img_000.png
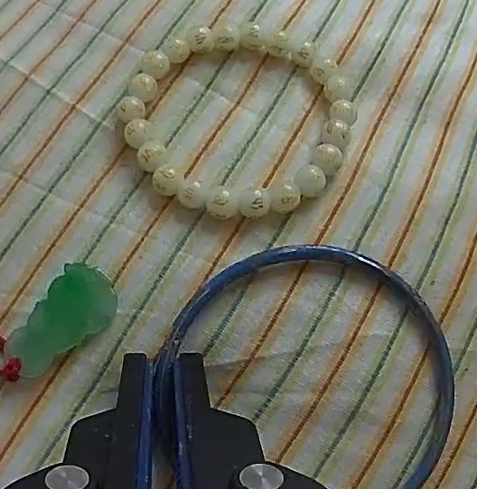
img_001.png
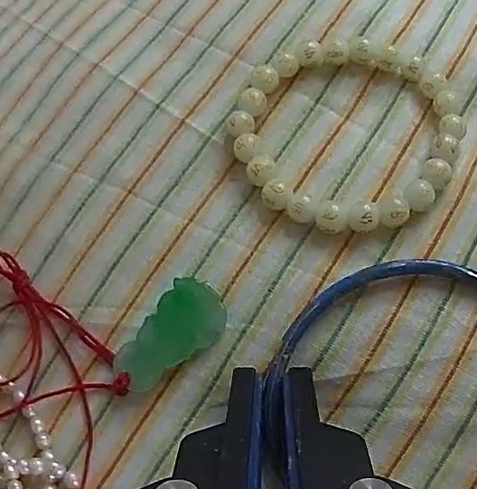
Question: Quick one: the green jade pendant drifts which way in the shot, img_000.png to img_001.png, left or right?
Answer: Right

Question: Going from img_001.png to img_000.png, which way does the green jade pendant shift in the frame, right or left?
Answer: Left

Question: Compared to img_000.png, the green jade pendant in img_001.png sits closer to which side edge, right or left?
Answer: Right

